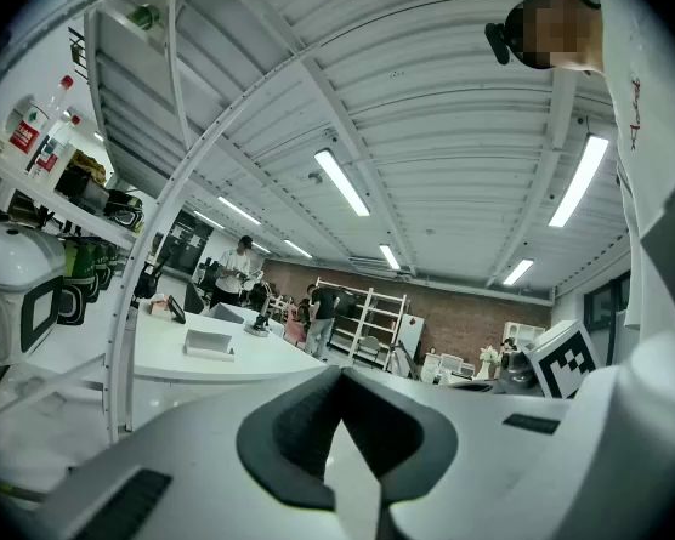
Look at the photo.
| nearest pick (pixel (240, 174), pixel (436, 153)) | pixel (436, 153) |
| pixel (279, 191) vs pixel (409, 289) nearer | pixel (279, 191) |
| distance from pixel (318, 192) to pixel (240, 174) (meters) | 1.6 |
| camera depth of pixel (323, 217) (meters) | 3.9 |
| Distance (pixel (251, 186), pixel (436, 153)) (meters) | 3.3 |
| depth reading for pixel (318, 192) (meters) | 3.0 |
